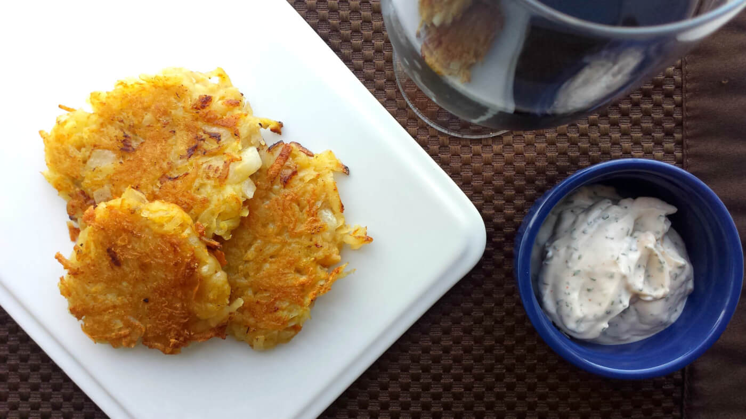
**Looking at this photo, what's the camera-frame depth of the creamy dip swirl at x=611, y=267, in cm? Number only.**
25.3

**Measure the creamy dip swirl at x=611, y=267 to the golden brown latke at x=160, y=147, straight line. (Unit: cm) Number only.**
16.1

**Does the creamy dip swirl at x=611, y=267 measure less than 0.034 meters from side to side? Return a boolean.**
False

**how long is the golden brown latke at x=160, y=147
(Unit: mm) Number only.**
81

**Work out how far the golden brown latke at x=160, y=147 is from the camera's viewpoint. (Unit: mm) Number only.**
255

